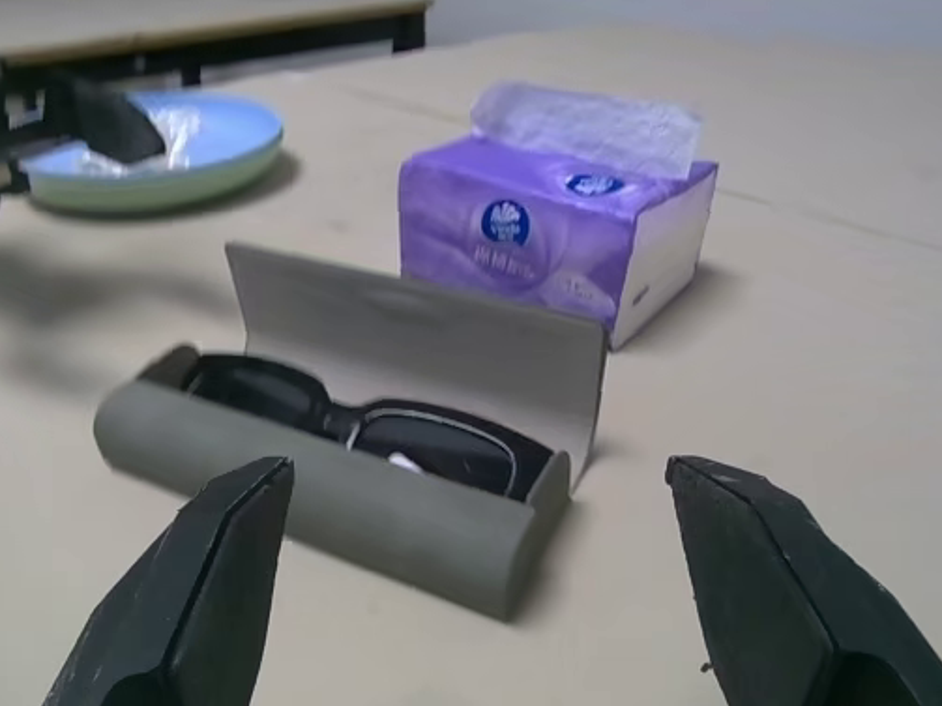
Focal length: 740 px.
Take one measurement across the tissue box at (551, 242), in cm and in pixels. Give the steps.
Real size ≈ 14.0 cm
Opposite edges: (402, 226), (696, 259)
Apparent size = √((696 − 402)² + (259 − 226)²) = 296 px
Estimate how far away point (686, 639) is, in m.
0.194
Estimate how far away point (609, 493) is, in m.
0.243
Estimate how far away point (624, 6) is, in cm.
128.9
